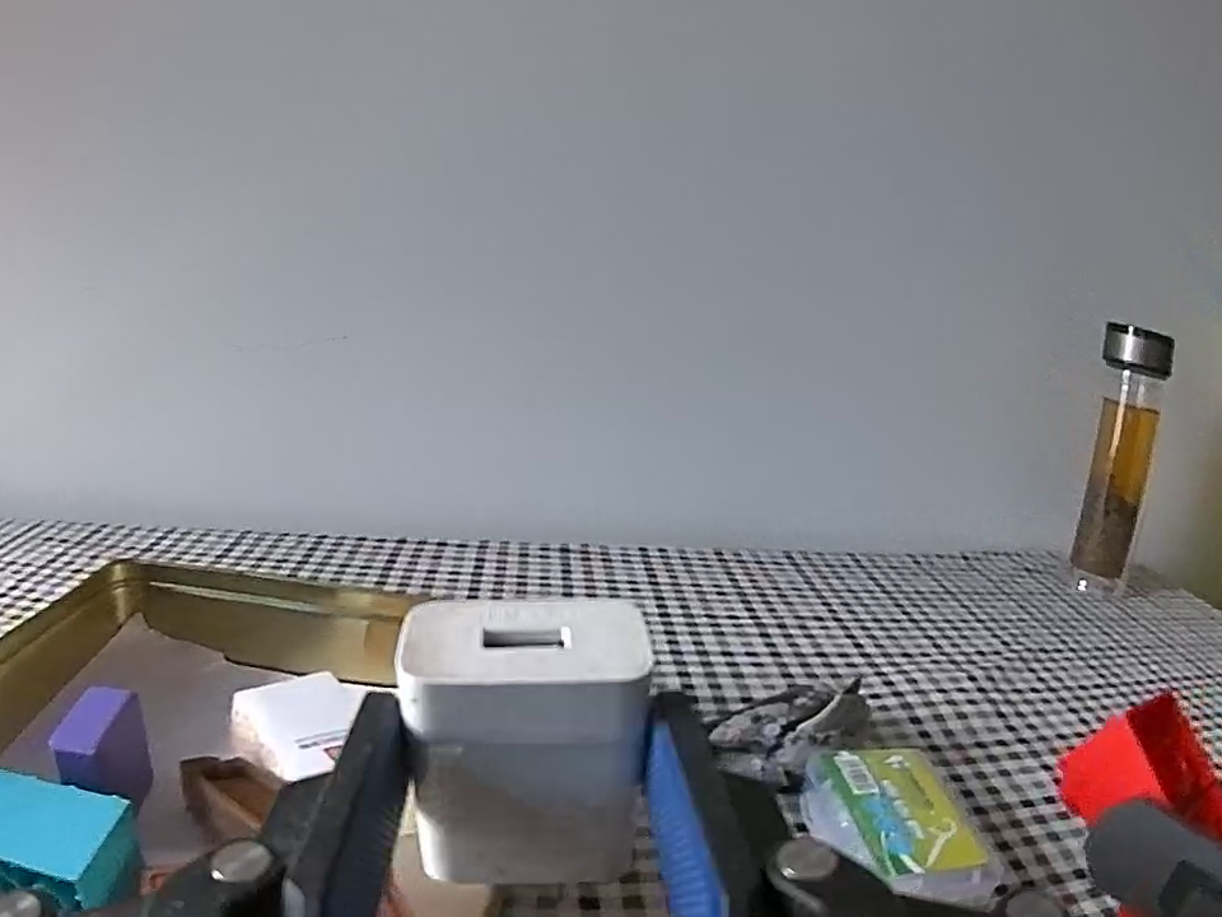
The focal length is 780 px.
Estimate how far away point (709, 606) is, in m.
0.453
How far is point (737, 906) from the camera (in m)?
0.071
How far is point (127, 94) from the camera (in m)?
0.447
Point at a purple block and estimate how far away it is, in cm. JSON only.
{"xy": [105, 739], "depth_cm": 21.1}
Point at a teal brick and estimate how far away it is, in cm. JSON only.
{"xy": [26, 838], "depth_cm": 16.8}
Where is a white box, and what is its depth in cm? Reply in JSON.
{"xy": [299, 724], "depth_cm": 25.0}
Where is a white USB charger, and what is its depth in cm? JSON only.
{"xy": [525, 730], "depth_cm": 10.8}
